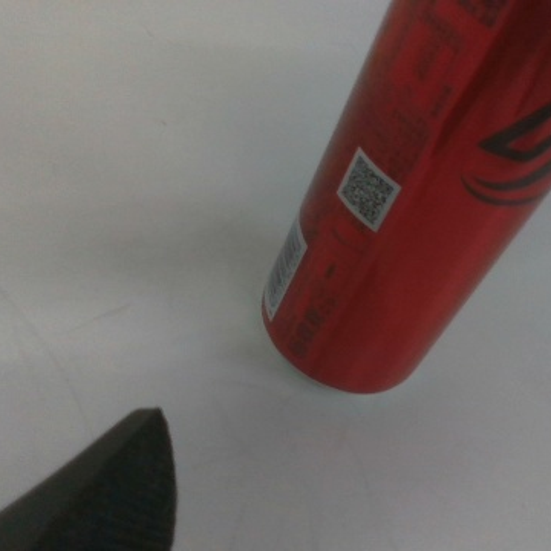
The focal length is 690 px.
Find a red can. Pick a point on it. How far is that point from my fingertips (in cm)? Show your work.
Where the fingertips would meet: pixel (385, 456), depth ≈ 11.9 cm
Red can: pixel (493, 81), depth ≈ 14.6 cm
Ahead = object depth - fingertip depth = 14.6 - 11.9 = 2.7 cm
Right of the fingertips ≈ 2.4 cm
Down from the fingertips ≈ -7.2 cm
Total distance = sqrt(ahead^2 + right^2 + down^2) = sqrt(2.7^2 + 2.4^2 + (-7.2)^2) = 8.1 cm
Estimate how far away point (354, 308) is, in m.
0.195
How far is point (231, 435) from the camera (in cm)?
20.2
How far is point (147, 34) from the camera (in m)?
0.337
